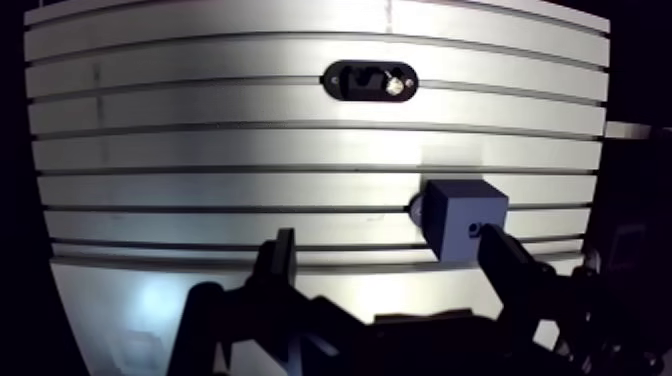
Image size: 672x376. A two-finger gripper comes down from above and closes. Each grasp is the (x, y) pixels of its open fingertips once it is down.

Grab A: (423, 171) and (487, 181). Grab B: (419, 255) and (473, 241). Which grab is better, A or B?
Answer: B

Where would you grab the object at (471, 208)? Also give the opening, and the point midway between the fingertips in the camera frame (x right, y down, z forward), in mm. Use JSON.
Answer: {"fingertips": [[480, 222], [487, 169]], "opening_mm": 65, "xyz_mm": [185, 5, 412]}

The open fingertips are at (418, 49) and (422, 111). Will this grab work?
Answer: No

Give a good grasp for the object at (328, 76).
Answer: [[368, 50], [372, 114]]

